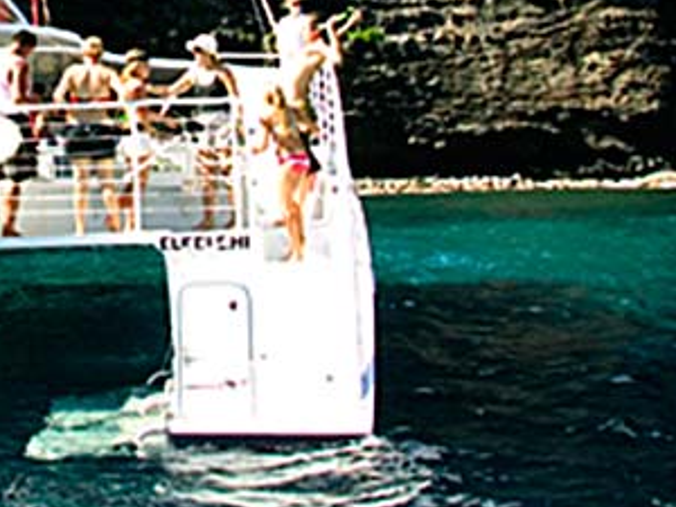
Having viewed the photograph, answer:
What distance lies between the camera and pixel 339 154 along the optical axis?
437 inches

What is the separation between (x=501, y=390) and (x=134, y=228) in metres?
3.25

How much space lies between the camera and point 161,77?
20.0 meters

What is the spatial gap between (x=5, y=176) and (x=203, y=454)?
2915 mm

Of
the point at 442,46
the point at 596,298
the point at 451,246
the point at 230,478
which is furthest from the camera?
the point at 442,46

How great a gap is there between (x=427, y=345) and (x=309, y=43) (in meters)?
4.80

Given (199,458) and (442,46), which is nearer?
(199,458)

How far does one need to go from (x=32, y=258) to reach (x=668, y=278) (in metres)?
8.84

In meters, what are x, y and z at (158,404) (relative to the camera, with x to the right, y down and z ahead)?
(-1.28, 1.09, 11.10)

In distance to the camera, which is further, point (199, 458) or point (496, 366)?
point (496, 366)

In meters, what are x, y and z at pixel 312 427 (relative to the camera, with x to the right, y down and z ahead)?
(-0.18, 1.08, 9.79)

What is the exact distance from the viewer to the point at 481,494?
28.9 ft

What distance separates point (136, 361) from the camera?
13309 millimetres

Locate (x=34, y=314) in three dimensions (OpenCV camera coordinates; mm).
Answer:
(-3241, 665, 16401)

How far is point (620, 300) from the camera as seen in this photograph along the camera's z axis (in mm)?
18373

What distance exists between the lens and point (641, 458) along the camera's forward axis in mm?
9853

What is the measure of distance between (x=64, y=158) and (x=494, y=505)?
432 centimetres

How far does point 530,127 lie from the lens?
153ft

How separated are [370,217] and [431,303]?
15.2 metres

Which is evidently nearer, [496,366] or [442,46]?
[496,366]

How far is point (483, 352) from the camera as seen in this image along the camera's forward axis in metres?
14.2

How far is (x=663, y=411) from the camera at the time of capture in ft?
37.7

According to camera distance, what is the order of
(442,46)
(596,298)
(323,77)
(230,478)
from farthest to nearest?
(442,46)
(596,298)
(323,77)
(230,478)
